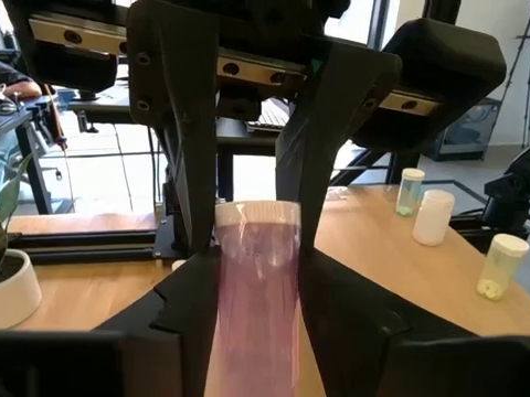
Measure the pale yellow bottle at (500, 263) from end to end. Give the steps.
True size ≈ 6.5 cm
Opposite edges: (484, 296), (514, 236)
Apparent size = √((514 - 484)² + (296 - 236)²) = 67 px
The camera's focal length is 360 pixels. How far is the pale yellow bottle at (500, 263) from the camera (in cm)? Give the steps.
Depth = focal length · true size / apparent size = 360 · 6.5 / 67 = 34.9 cm
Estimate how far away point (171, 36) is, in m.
0.112
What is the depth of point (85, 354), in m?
0.035
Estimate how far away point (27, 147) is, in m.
2.035
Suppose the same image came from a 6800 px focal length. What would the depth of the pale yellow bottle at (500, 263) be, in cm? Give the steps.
Depth = focal length · true size / apparent size = 6800 · 6.5 / 67 = 659.7 cm
